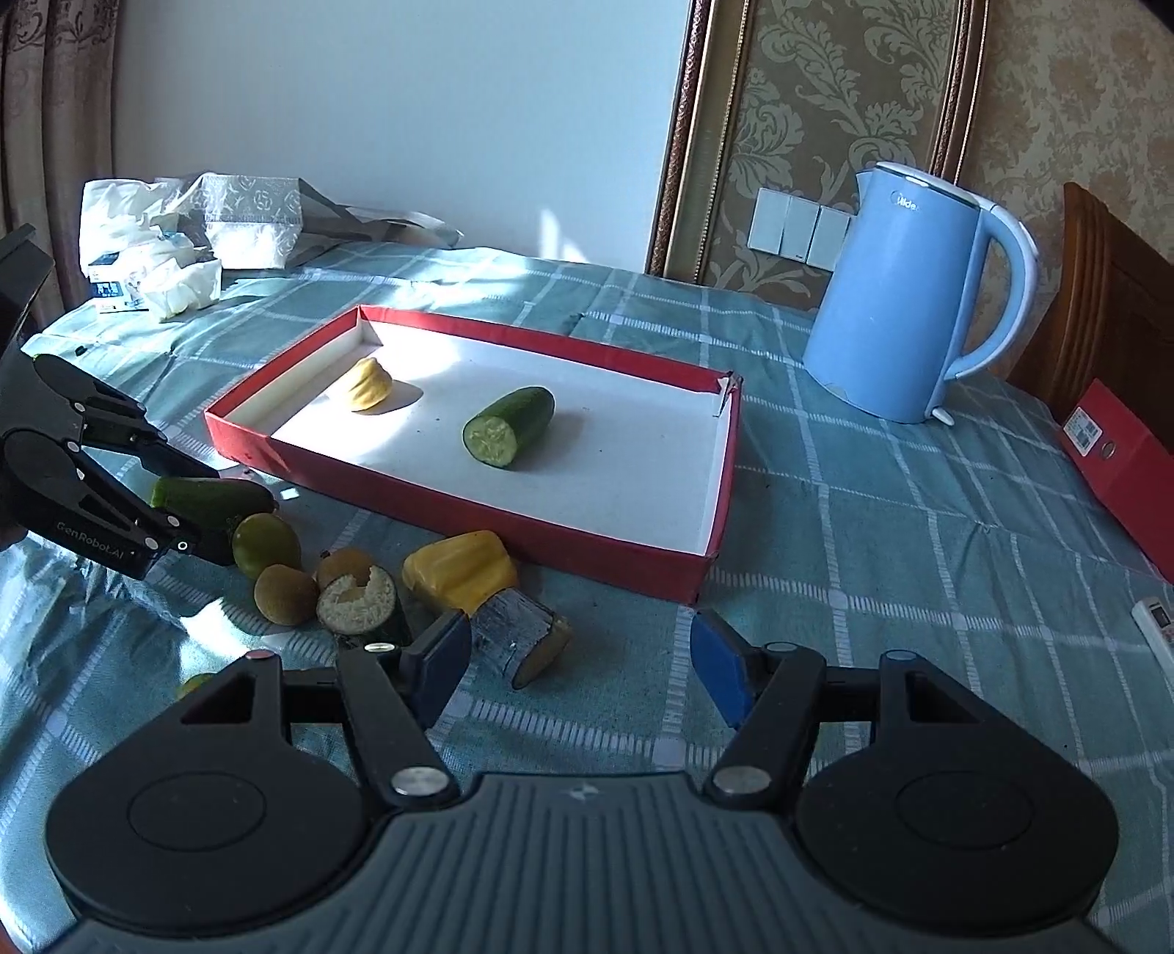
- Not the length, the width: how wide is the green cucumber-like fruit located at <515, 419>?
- 33 mm
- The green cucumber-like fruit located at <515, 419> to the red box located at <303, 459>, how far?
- 124 mm
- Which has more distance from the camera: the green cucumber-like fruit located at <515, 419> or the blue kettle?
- The blue kettle
